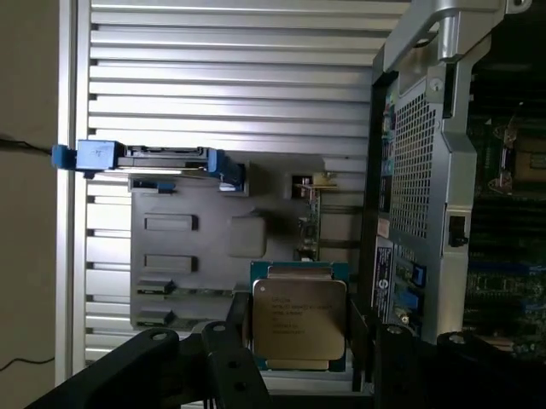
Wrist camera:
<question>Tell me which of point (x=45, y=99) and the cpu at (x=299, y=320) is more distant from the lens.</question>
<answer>point (x=45, y=99)</answer>
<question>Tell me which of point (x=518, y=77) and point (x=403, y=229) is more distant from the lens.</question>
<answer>point (x=518, y=77)</answer>
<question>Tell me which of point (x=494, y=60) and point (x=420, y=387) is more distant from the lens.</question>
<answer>point (x=494, y=60)</answer>
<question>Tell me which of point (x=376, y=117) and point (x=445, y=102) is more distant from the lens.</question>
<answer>point (x=376, y=117)</answer>
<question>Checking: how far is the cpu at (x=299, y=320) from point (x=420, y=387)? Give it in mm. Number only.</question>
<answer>65</answer>
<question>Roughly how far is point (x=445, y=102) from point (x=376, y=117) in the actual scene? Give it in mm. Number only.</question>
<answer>130</answer>
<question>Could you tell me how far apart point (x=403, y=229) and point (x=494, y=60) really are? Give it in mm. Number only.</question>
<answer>213</answer>
